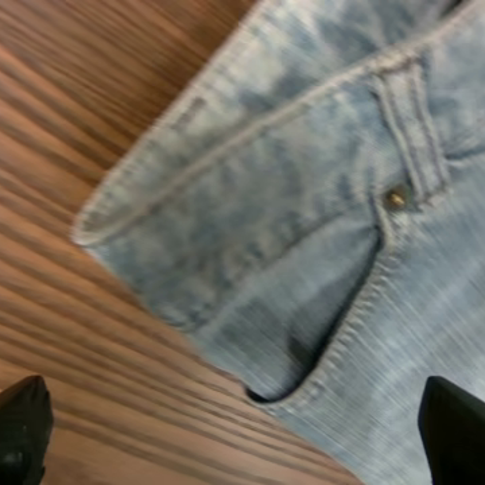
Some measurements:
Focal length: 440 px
Only counting the approach direction, the denim seen at (482, 105) is forward of the fingertip plane by 8.3 centimetres.
The side-to-side move that centers the gripper on the denim seen at (482, 105) is 8.4 centimetres to the right.
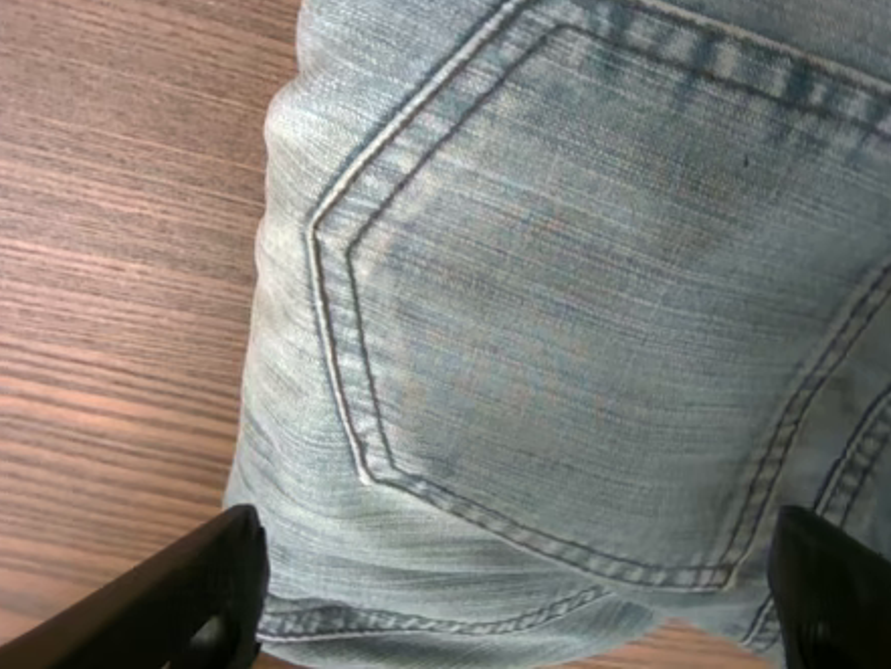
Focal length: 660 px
Only counting the approach direction, the denim seen at (714, 233) is forward of the fingertip plane by 7.6 centimetres.
The side-to-side move that centers the gripper on the denim seen at (714, 233) is 4.5 centimetres to the right.
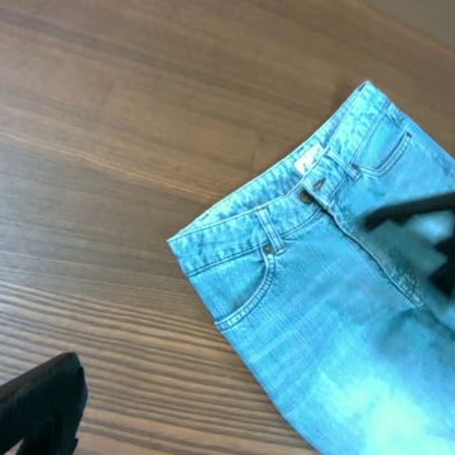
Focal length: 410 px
Only counting the approach direction, the denim seen at (363, 348) is forward of the fingertip plane by 27.6 centimetres.
The side-to-side move that centers the gripper on the denim seen at (363, 348) is 8.4 centimetres to the right.
